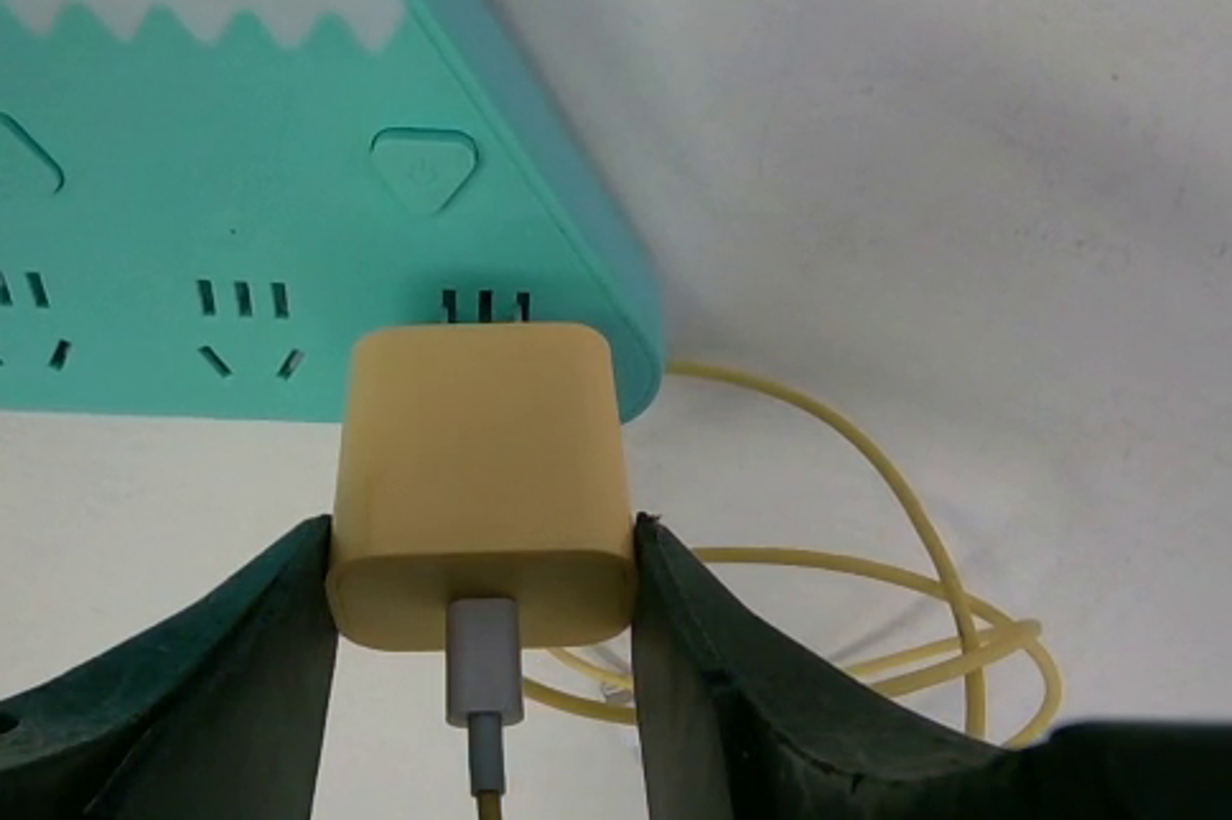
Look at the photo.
Input: In a mirrored copy of the camera image, which side of the teal triangular power strip would the yellow plug appear on: right or left?
[a] right [b] left
Output: [b] left
Input: With the camera turned upside down around its lens axis, which side of the teal triangular power strip would the yellow plug be on, left or right?
[a] right [b] left
Output: [b] left
